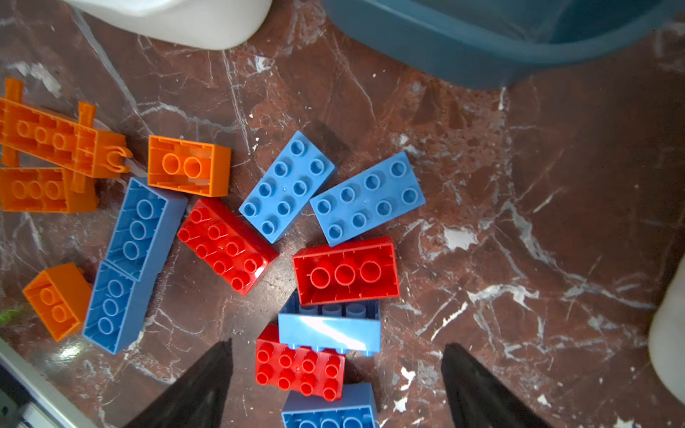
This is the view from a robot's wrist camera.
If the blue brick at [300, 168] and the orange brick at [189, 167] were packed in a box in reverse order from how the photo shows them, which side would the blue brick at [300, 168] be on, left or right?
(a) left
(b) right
a

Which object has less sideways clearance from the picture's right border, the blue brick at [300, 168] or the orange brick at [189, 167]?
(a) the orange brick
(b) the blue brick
b

